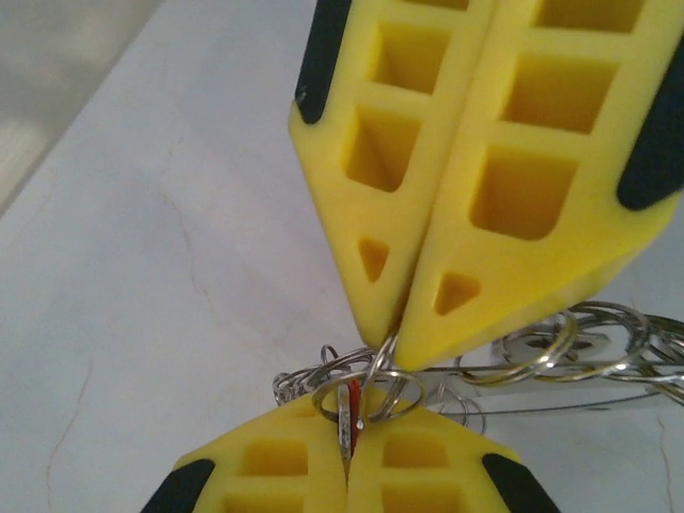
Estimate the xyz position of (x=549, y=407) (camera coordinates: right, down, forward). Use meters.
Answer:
(0.097, 0.071, 0.195)

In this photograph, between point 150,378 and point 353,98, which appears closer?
point 353,98

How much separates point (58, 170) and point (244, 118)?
10.21 inches

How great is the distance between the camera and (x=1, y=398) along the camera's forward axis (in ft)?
1.111

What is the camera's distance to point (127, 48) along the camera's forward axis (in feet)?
1.927

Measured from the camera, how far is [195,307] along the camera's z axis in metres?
0.308

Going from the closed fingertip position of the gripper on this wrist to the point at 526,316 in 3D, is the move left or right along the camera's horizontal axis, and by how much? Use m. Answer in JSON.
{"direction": "right", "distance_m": 0.022}

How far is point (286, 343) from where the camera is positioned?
0.265m

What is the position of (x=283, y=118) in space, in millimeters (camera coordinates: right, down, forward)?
(-53, -124, 377)

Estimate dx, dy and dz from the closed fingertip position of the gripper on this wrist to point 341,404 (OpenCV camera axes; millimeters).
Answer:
(-2, -6, -13)

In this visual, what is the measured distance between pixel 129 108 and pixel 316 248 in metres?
0.357

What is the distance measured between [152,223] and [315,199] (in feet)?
1.158

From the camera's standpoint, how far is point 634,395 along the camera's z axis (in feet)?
0.608

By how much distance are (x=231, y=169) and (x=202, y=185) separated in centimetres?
3.0

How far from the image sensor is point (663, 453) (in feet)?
0.567

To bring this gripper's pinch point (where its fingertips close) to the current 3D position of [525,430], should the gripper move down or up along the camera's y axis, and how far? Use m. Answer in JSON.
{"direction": "down", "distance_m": 0.046}

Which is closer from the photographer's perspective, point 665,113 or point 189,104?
point 665,113

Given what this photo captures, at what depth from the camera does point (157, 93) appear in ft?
1.606

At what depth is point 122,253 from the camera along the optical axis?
37.0 cm

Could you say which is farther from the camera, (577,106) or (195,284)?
(195,284)

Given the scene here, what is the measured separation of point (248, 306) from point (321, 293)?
55 millimetres

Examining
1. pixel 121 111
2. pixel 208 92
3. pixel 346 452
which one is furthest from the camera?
pixel 121 111

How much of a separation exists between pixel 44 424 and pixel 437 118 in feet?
1.223

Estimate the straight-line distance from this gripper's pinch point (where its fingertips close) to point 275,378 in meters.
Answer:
0.145

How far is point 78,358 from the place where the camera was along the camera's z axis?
0.328 meters

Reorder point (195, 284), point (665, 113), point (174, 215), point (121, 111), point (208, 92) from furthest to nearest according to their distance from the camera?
point (121, 111) > point (208, 92) > point (174, 215) > point (195, 284) > point (665, 113)

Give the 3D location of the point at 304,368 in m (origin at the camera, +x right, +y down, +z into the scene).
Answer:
(-0.023, 0.067, 0.252)
